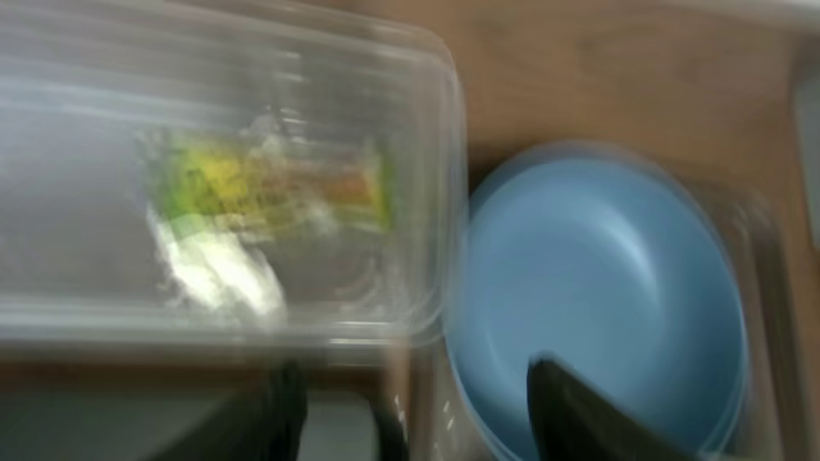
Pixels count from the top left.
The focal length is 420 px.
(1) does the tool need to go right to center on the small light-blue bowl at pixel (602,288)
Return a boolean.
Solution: true
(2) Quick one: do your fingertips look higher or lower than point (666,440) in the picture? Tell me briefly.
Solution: The fingertips are higher in the picture.
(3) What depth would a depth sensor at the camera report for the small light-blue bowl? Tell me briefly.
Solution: 30 centimeters from the camera.
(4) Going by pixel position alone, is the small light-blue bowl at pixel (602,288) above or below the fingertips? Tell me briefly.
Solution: The small light-blue bowl at pixel (602,288) appears above the fingertips in the photo.
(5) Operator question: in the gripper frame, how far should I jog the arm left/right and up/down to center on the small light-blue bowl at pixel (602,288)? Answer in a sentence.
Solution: Move 14 centimeters to the right and 10 centimeters down.
